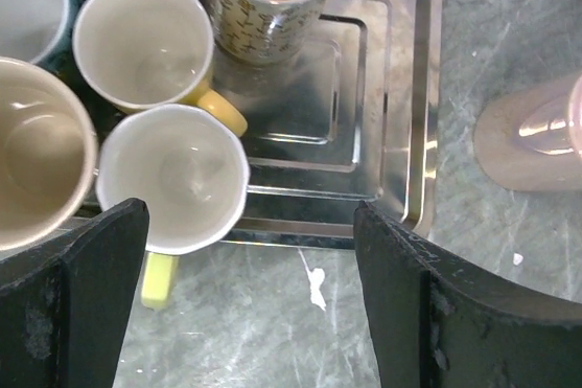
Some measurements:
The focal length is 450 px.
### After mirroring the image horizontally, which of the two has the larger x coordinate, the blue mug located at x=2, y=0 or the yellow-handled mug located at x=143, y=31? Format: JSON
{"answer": "the blue mug"}

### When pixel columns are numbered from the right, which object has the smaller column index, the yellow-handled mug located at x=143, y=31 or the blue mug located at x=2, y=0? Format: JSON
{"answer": "the yellow-handled mug"}

